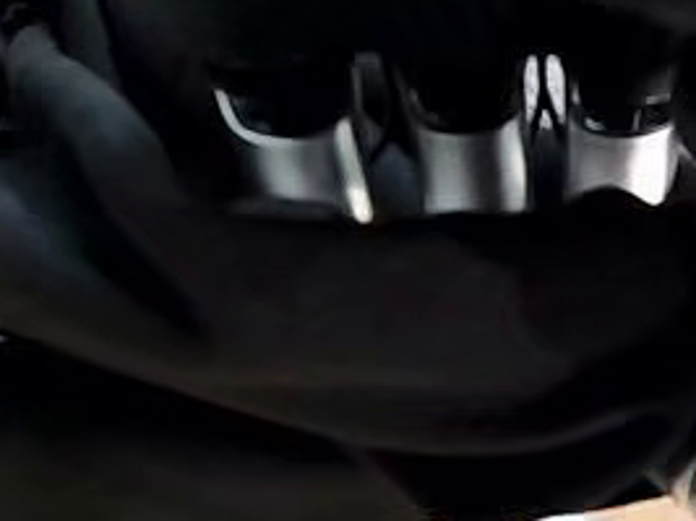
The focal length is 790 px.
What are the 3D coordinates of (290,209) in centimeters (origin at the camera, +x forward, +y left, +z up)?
(11.2, 0.7, 0.6)

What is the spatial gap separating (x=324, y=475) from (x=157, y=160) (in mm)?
48

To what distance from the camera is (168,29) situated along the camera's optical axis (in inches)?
5.51

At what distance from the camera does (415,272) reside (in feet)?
0.308

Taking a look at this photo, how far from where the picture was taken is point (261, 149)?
108 millimetres

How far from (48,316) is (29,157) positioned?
24mm

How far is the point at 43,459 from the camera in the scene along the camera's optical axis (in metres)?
0.132

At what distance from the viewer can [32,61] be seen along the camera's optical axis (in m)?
0.137

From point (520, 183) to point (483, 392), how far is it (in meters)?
0.037

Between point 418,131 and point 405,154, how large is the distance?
11 mm

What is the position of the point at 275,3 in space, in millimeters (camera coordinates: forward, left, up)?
(88, 6, 25)

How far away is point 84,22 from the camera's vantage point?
0.144m

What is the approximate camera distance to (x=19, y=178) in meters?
0.122

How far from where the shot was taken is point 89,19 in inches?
5.69

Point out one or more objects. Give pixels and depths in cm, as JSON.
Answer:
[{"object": "black cloth", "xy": [100, 366], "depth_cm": 11.6}]
